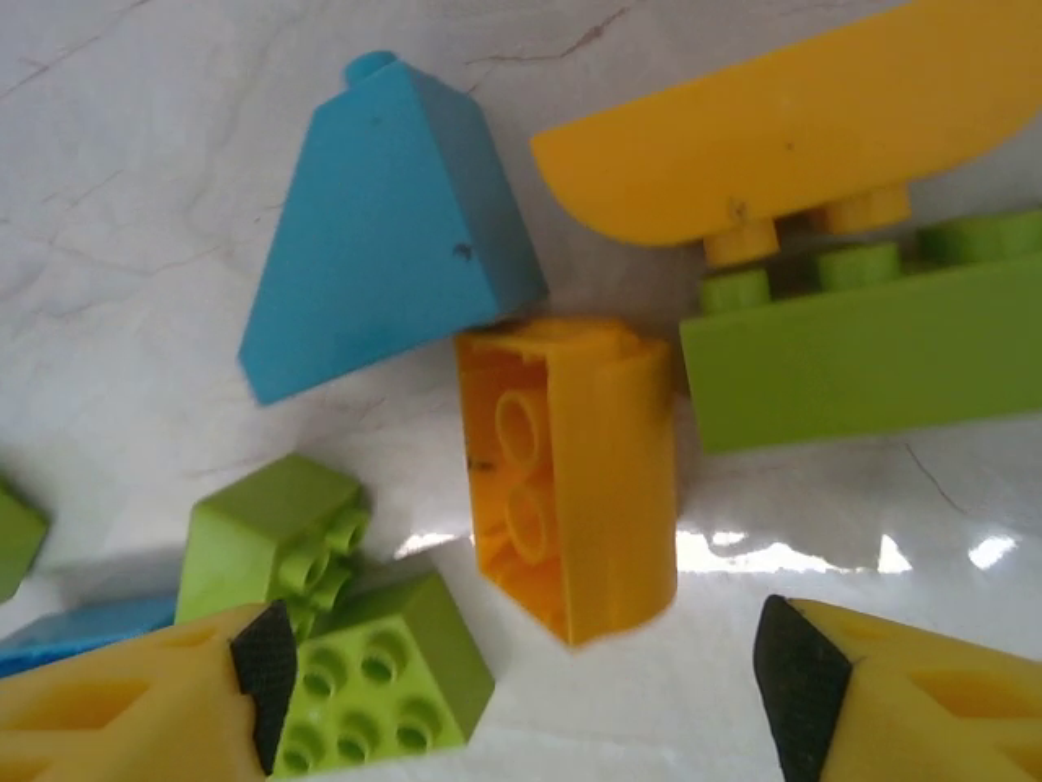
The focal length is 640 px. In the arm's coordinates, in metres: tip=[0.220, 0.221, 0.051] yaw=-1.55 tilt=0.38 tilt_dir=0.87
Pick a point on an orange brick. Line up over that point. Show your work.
Orange brick: pixel (572, 473)
Going straight down, the gripper lands at: (543, 595)
Error right in the picture ≈ 0.005 m
Error up in the picture ≈ 0.023 m
Picture right, in the arm's axes = (cos(yaw), sin(yaw)) = (cos(-1.55), sin(-1.55)) = (0.021, -1.000)
Picture up, in the arm's axes = (-sin(yaw), cos(yaw)) = (1.000, 0.021)
Move = error right * picture right + error up * picture up = 0.005 * (0.021, -1.000) + 0.023 * (1.000, 0.021) = (0.023, -0.005) m
Goal = tip + move = (0.220, 0.221) + (0.023, -0.005) = (0.243, 0.216) m
Length of the move = sqrt(0.023^2 + (-0.005)^2) = 0.024 m
Already lined up (within 0.02 m)? 0.024 >= 0.02, so no
